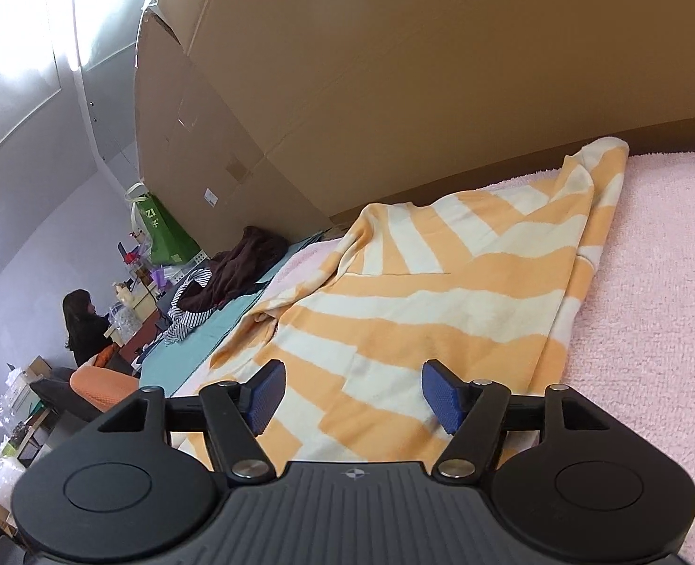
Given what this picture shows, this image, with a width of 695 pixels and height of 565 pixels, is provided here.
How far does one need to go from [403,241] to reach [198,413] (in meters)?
0.274

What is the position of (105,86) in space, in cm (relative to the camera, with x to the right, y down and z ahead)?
(-132.7, -105.9, 134.4)

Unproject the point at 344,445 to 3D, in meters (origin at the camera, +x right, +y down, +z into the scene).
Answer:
(-0.002, 0.084, 0.167)

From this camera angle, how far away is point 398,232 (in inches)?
13.59

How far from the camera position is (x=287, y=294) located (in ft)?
1.298

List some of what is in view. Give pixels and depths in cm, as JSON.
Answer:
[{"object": "big cardboard box", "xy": [400, 69], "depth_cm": 26.8}, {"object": "striped shirt", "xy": [447, 304], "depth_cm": 20.2}, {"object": "pink blanket", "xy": [659, 304], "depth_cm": 10.9}]

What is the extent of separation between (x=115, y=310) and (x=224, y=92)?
1.308 metres

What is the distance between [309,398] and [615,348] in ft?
0.642

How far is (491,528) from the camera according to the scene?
4.2cm

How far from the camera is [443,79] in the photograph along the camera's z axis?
252 millimetres

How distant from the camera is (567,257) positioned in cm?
15.7

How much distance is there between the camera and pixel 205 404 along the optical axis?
0.082 meters

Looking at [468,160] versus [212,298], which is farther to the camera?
[212,298]

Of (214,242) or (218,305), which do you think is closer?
(218,305)

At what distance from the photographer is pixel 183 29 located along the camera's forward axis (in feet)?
1.218

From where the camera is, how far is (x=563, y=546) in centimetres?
3.4

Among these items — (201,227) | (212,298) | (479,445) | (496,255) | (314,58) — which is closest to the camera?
(479,445)

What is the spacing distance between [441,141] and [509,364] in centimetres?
24.0
